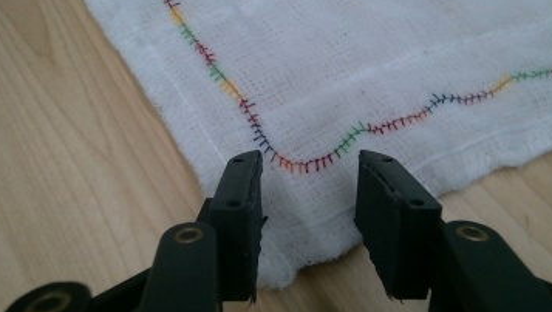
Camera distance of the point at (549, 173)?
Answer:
11.9 cm
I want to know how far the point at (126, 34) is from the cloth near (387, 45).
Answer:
10.7 cm
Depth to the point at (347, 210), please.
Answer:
11.3 cm
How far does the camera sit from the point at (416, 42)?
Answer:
13.8 cm
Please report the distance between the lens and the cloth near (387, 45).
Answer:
13.7 cm
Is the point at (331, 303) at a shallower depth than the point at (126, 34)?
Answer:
Yes
